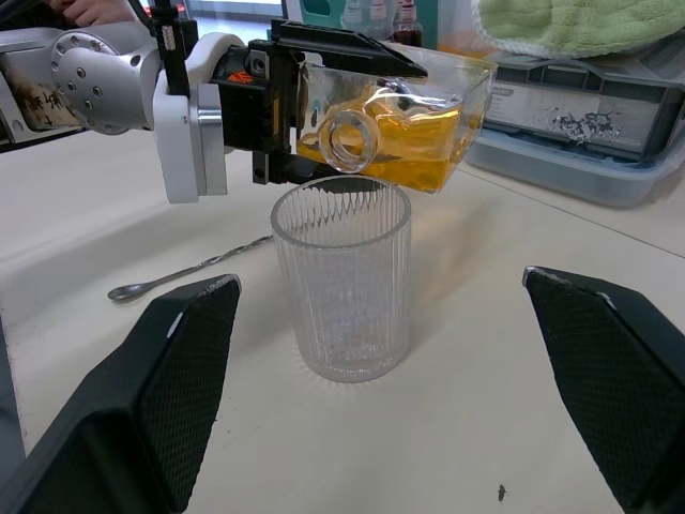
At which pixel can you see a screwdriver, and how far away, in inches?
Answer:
No screwdriver visible.
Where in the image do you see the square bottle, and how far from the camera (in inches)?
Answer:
(398, 138), 8.2 inches
